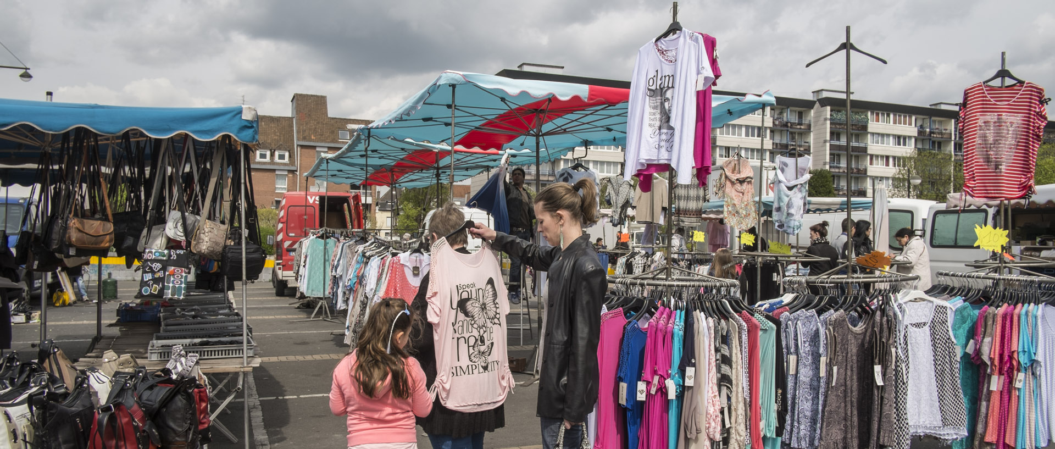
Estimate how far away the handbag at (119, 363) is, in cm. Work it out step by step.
Endpoints: (101, 365), (138, 365)
True span ≈ 25.0 cm
Apparent span = 138 − 101 = 37 px
Focal length ≈ 680 px
Distance from the camera = focal length × true span / apparent span = 680 × 25.0 / 37 = 459.5 cm
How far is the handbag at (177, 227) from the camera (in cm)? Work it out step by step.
Endpoints: (167, 219), (196, 227)
True span ≈ 24.0 cm
Apparent span = √((196 − 167)² + (227 − 219)²) = 30 px
Distance from the camera = focal length × true span / apparent span = 680 × 24.0 / 30 = 544.0 cm
